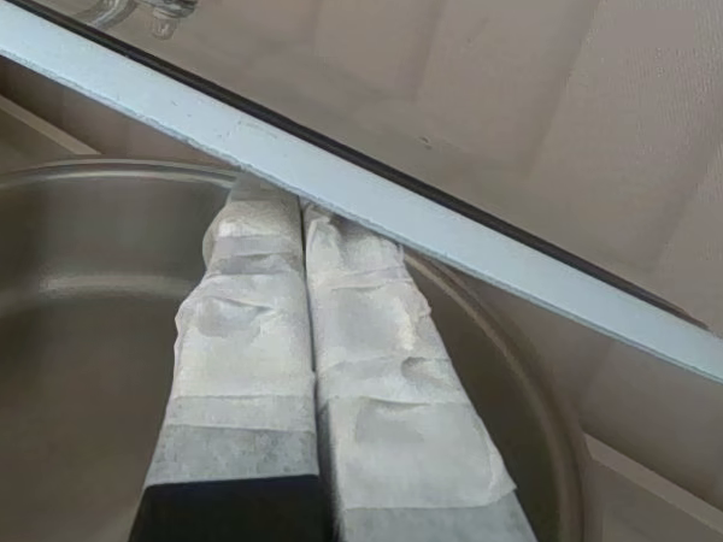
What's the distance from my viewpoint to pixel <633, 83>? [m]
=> About 0.391m.
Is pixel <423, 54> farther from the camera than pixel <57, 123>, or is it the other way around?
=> Pixel <57, 123> sits farther back.
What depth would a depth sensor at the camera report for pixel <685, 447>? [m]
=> Depth: 0.454m.
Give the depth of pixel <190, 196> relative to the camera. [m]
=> Pixel <190, 196> sits about 0.420m away.
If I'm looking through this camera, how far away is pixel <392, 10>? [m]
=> About 0.439m from the camera.
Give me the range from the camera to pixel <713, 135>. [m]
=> Its depth is about 0.383m.
